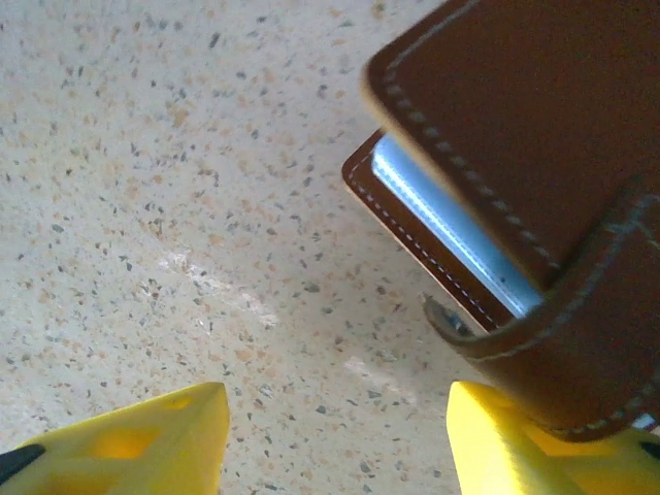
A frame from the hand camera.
How much distance separates the camera from the point at (133, 462) in centimetres? A rough figure will do. Answer in a sentence.
=> The point at (133, 462) sits about 6 centimetres away.
How much distance separates the camera from the point at (63, 458) in centimetres? A rough figure will do. Answer in a sentence.
=> The point at (63, 458) sits about 6 centimetres away.
How much distance separates the camera from the point at (250, 167) in centimetres? A rough figure will do. Answer in a sentence.
=> The point at (250, 167) sits about 12 centimetres away.
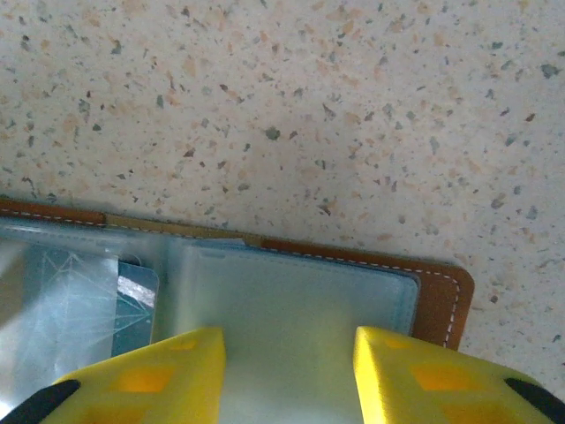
How much distance separates the camera from the point at (490, 156) in centimetres? A rough figure will do. Answer in a sentence.
=> The point at (490, 156) sits about 9 centimetres away.
How much distance separates the camera from the point at (207, 67) in centimetres? A rough figure will do. Answer in a sentence.
=> The point at (207, 67) sits about 9 centimetres away.
How much distance separates the camera from the point at (533, 372) in centimetres? A rough figure will do. Answer in a sentence.
=> The point at (533, 372) sits about 10 centimetres away.
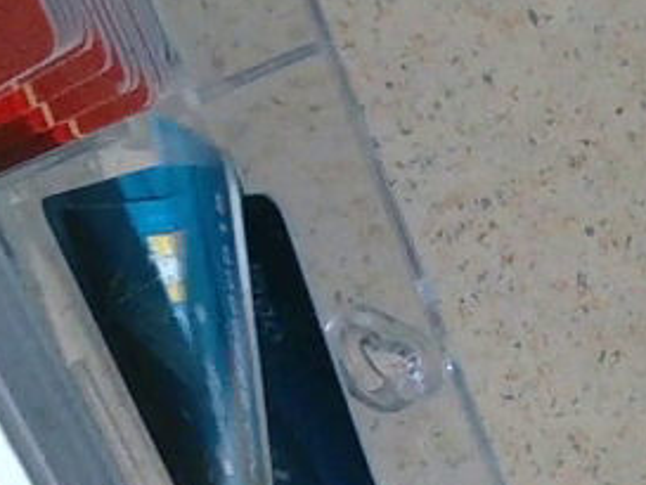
How much distance separates the camera from the point at (292, 339) in centimetres? A rough figure will do. Answer in a sentence.
=> The point at (292, 339) sits about 13 centimetres away.
How much distance separates the camera from the point at (521, 204) in centimetres? A rough figure will do. Answer in a sentence.
=> The point at (521, 204) sits about 28 centimetres away.
How much distance separates the camera from the point at (486, 443) in centimetres? A rough figure will do. Answer in a sentence.
=> The point at (486, 443) sits about 27 centimetres away.
